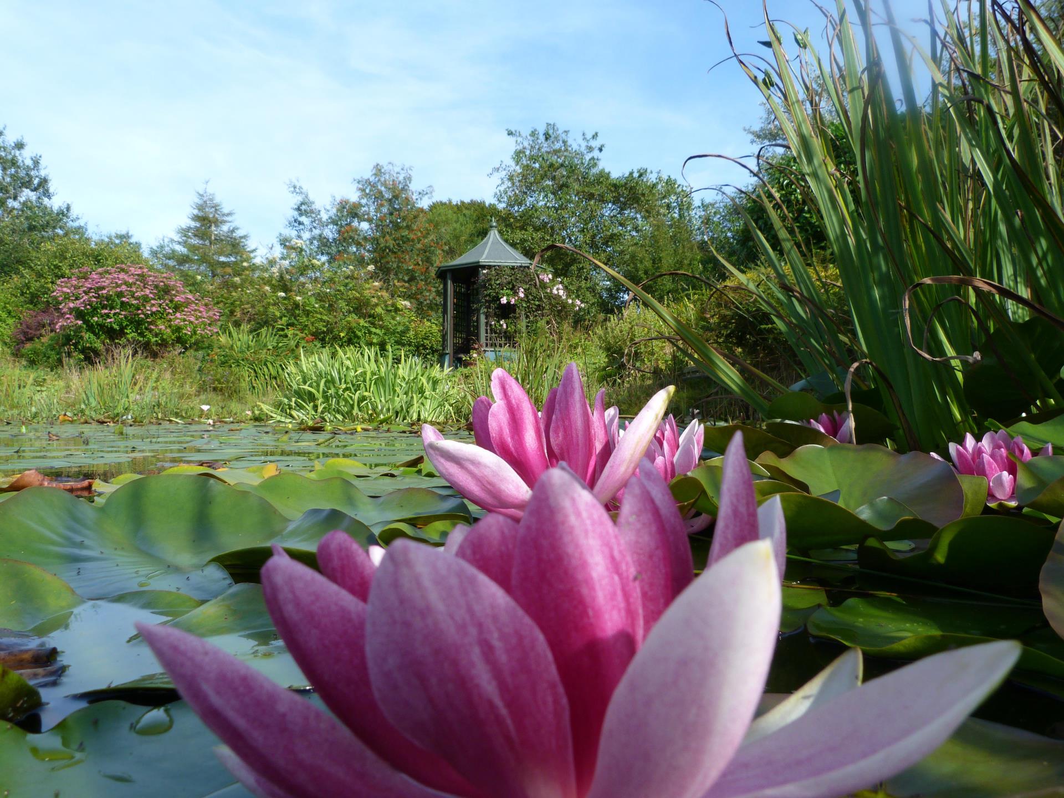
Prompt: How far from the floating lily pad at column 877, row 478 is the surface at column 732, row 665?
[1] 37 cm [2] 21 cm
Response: [1]

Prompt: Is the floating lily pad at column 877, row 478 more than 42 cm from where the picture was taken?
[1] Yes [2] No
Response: [1]

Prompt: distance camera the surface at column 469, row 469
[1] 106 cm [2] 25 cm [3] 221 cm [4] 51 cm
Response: [4]

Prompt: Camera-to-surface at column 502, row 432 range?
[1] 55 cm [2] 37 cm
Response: [1]

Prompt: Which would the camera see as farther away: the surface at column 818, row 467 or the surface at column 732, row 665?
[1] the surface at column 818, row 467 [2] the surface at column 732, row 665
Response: [1]

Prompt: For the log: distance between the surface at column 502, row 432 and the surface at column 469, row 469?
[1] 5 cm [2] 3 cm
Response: [1]

